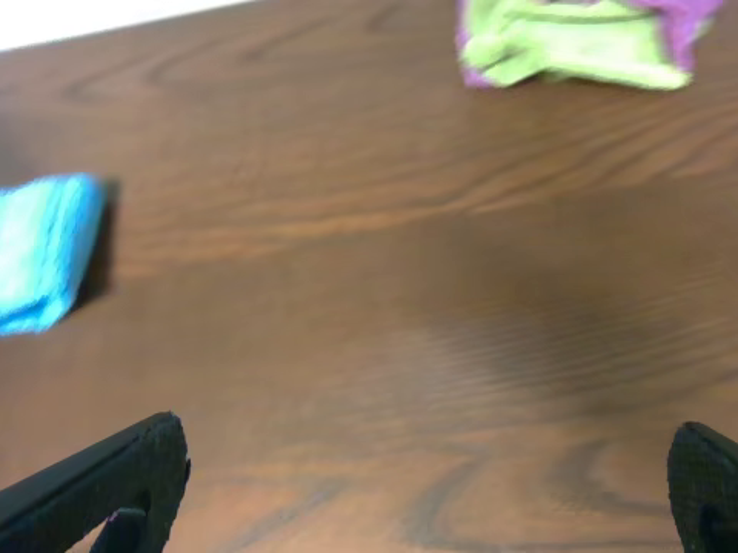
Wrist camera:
the cloth near <16, 232> lateral side relative to the gripper = left
remaining end effector advance to the cloth near <16, 232> = 28.4 cm
